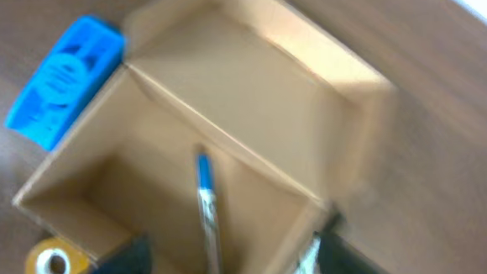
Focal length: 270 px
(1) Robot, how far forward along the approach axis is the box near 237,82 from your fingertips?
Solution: Estimated 17.2 centimetres.
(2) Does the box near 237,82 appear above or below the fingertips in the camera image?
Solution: The box near 237,82 appears above the fingertips in the camera image.
